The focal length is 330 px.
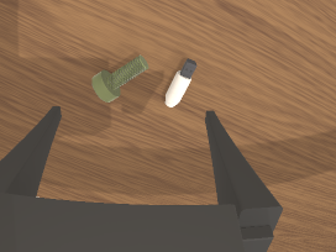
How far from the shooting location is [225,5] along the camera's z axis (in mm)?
214

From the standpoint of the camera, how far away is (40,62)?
0.236 meters

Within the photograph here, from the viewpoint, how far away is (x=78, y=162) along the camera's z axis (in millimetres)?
298

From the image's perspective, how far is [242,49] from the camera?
235 millimetres

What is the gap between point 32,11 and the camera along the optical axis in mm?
211

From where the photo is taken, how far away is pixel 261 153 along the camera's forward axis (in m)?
0.299
